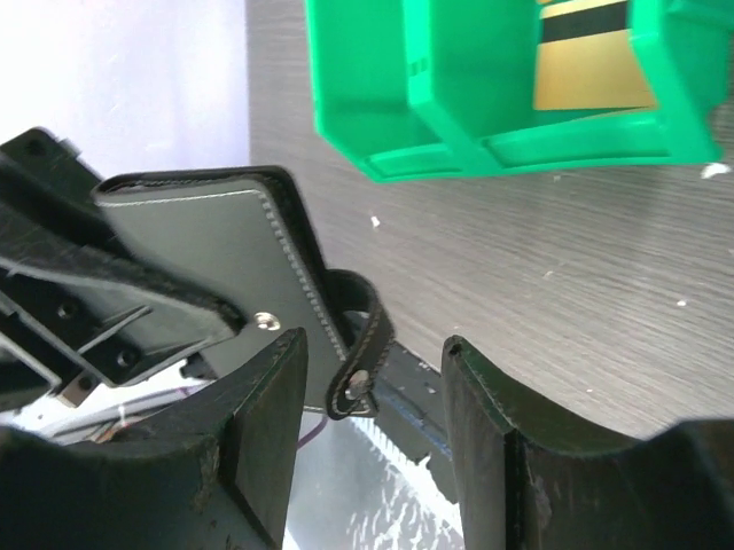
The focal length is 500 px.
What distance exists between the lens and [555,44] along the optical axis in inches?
10.42

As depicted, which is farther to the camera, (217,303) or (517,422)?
(217,303)

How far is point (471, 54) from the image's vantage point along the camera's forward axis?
0.832ft

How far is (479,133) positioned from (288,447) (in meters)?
0.202

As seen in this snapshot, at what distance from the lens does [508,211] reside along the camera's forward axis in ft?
1.036

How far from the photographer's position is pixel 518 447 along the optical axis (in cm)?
6.4

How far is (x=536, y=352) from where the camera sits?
0.315 m

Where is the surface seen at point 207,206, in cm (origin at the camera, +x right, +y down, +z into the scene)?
(-4.6, -1.9, 14.4)

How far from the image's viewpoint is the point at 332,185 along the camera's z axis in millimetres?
509

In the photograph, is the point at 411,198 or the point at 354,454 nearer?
the point at 411,198

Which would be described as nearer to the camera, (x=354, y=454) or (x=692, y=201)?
(x=692, y=201)

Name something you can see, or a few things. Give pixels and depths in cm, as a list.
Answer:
- metal snap (358, 383): 17.5 cm

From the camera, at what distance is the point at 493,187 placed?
32.4 centimetres

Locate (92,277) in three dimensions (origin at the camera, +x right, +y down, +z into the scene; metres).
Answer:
(-0.097, 0.001, 0.178)

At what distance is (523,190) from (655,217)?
8.3cm

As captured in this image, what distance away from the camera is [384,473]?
0.498 metres

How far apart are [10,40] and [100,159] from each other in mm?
155

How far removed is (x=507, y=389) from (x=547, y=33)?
242 mm
